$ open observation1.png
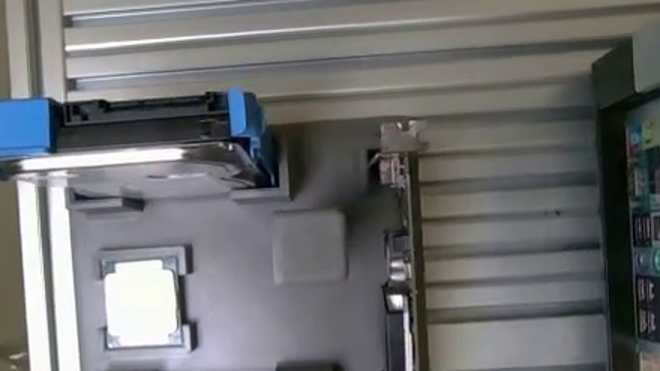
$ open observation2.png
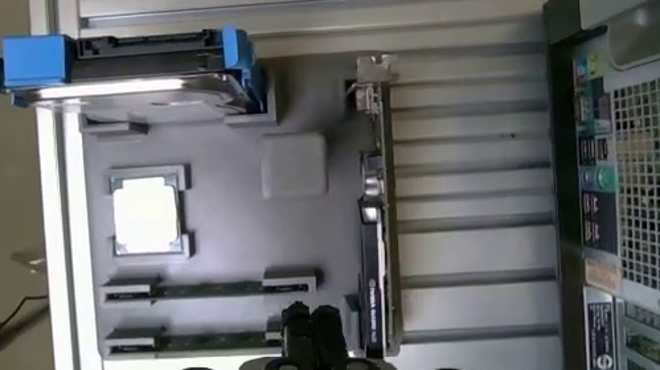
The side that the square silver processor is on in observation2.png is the left.
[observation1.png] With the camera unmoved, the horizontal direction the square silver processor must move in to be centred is right.
